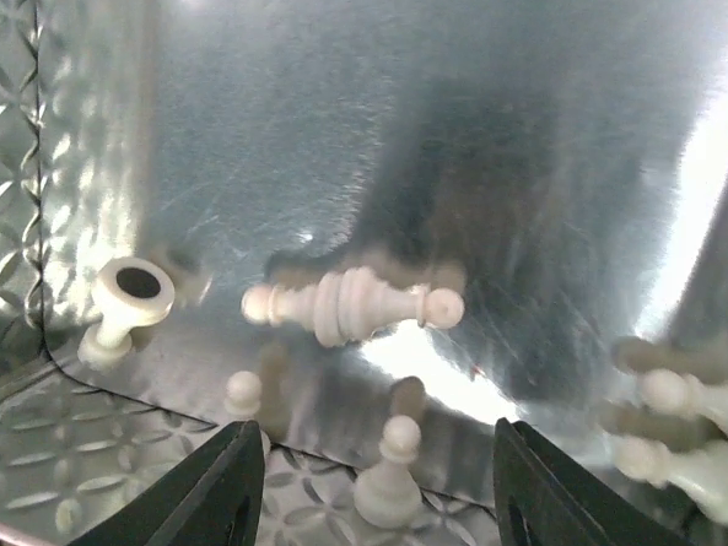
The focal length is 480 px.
Operator: What's the z-distance of point (x=662, y=474) from the camera (centimeters)? Return JSON.
Robot: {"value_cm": 10.7}
Operator: I'm trying to figure out if point (x=674, y=20) or point (x=456, y=333) is closer to the camera. Which? Return JSON.
Robot: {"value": "point (x=674, y=20)"}
Operator: From the camera, how far is point (x=343, y=417) (centimeters)? Return JSON.
Robot: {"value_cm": 12.5}
Operator: What's the depth to point (x=251, y=452) (centimeters)? Return JSON.
Robot: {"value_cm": 9.2}
Operator: Looking at this photo, what's the depth of point (x=25, y=212) (centimeters)? Return JSON.
Robot: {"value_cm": 13.0}
Operator: how far between point (x=662, y=474) and point (x=343, y=417)
Measure in centimeters. Return JSON.
Robot: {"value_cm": 7.6}
Operator: Point (x=456, y=333) from point (x=683, y=207), distance (centimeters)? Return JSON.
Robot: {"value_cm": 5.3}
